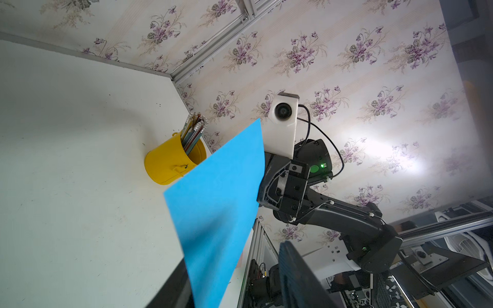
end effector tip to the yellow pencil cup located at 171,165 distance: 341 millimetres.
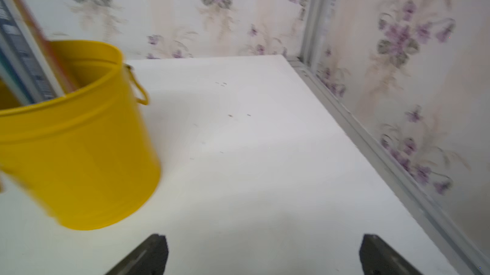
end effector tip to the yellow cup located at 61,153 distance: 149 millimetres.
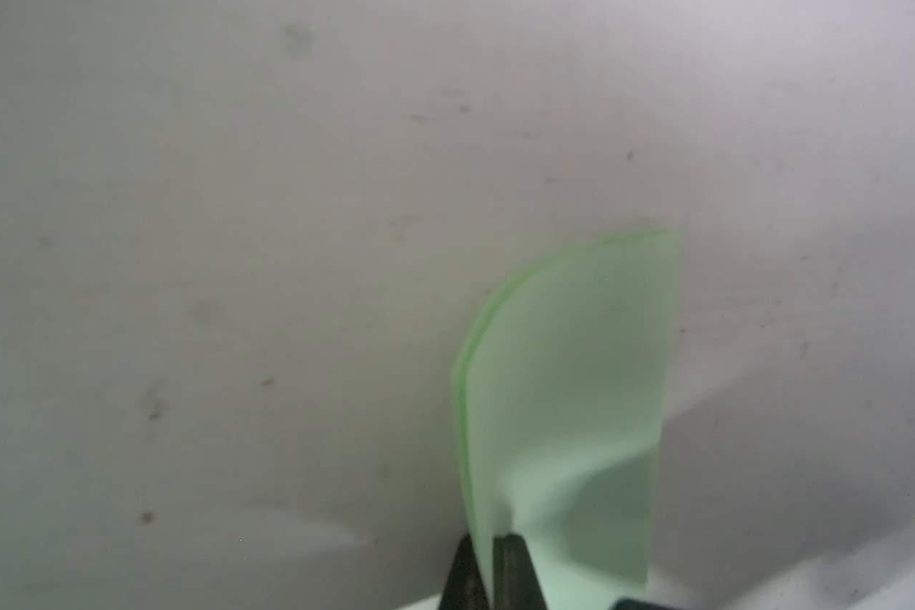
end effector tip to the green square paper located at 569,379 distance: 36 millimetres.
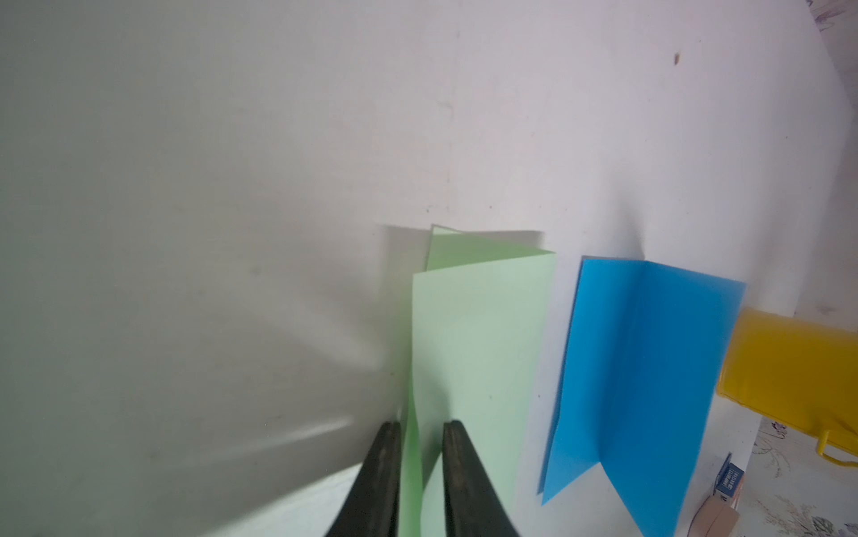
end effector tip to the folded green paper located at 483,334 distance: 36 millimetres.
